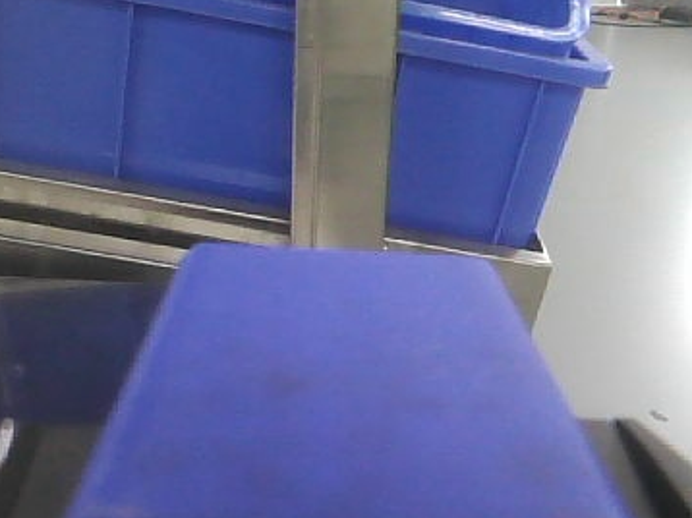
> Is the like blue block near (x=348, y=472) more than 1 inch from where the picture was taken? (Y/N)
Y
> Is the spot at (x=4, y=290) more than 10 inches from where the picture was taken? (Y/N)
Y
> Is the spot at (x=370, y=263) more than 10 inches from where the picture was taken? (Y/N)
N
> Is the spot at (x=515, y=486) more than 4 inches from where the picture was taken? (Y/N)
N
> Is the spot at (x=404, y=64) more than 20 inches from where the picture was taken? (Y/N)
Y
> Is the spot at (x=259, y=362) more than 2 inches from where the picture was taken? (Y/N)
Y
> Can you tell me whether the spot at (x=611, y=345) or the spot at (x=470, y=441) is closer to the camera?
the spot at (x=470, y=441)
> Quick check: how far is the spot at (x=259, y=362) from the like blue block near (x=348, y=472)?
0.7 inches
